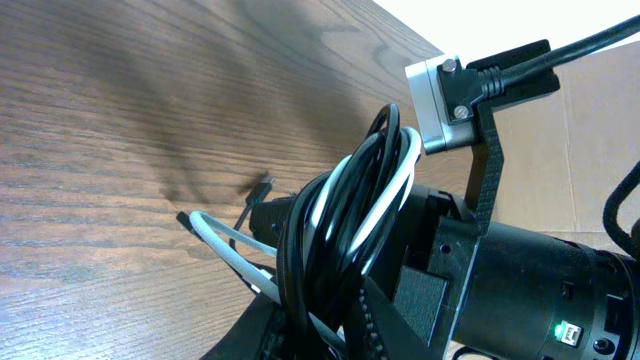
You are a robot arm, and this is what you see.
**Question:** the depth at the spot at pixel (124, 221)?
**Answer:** 8.9 in

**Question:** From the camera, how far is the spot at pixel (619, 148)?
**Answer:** 27.9 in

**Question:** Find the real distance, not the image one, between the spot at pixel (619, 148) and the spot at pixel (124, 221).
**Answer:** 36.8 in

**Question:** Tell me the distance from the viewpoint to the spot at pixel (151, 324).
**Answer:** 9.2 in

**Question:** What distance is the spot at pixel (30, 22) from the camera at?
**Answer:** 7.8 in

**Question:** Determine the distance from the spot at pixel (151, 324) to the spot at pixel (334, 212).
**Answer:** 8.5 in

